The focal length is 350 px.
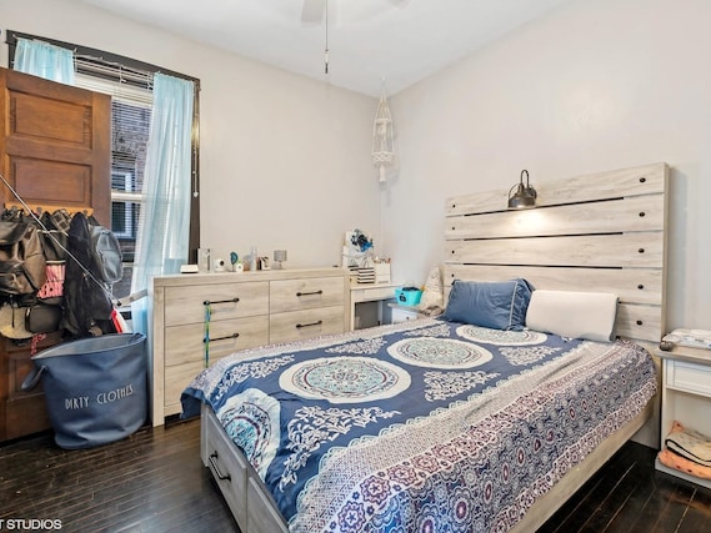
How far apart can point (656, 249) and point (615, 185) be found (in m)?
0.46

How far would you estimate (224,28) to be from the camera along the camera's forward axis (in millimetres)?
2740

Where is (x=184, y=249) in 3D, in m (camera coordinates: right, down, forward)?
(-1.34, -0.14, 2.78)

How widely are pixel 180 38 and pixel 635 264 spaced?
3.67m

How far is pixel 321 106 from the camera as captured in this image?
11.9 ft

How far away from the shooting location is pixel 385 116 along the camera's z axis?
383 cm

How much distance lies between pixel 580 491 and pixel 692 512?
17.3 inches

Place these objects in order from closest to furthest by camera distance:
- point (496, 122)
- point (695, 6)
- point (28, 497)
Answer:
point (28, 497) < point (695, 6) < point (496, 122)

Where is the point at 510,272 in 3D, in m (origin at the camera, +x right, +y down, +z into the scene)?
(1.23, 0.05, 2.75)

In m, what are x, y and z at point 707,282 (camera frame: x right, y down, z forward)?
(1.99, 0.09, 1.95)

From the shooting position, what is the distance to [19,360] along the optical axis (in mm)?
2176

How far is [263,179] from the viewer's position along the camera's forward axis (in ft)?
10.7

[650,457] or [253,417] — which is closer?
[253,417]

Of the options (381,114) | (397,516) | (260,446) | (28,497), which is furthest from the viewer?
(381,114)

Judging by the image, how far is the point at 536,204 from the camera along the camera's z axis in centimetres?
258

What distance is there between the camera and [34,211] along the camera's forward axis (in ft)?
7.16

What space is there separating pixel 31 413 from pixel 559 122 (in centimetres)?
404

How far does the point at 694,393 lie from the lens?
177cm

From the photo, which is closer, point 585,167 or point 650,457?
point 650,457

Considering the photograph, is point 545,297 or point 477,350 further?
point 545,297

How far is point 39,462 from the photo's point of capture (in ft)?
6.39

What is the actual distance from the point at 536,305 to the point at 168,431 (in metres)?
2.59

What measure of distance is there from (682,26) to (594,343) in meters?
1.92
